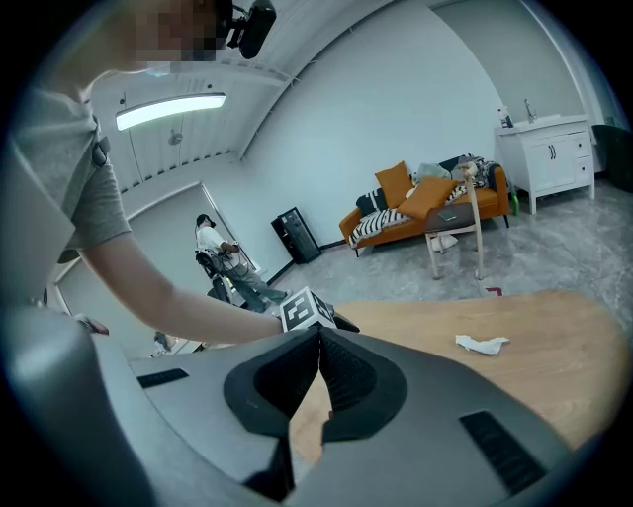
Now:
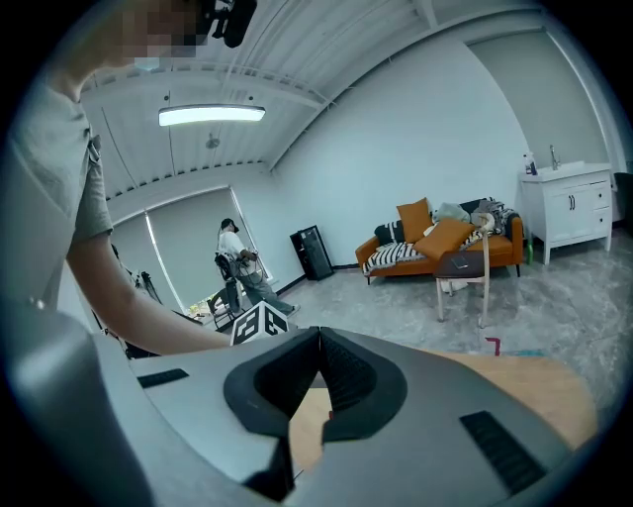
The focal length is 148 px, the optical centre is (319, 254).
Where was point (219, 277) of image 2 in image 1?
[204, 277]
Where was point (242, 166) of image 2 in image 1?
[211, 160]
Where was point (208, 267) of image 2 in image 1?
[192, 270]
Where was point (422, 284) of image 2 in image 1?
[412, 247]
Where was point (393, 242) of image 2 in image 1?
[376, 210]
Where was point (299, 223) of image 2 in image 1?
[277, 208]
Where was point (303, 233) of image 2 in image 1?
[283, 217]
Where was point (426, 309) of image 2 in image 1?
[420, 270]
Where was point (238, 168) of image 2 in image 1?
[207, 162]
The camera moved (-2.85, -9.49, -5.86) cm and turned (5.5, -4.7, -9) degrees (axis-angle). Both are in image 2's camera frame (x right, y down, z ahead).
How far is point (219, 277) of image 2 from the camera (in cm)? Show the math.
Same point in image 1: (204, 277)
Lens distortion: too large to triangulate
Depth by eye ≈ 244.3 cm
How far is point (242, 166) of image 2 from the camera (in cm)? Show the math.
Same point in image 1: (211, 160)
Lens distortion: too large to triangulate
Depth by eye ≈ 273.9 cm
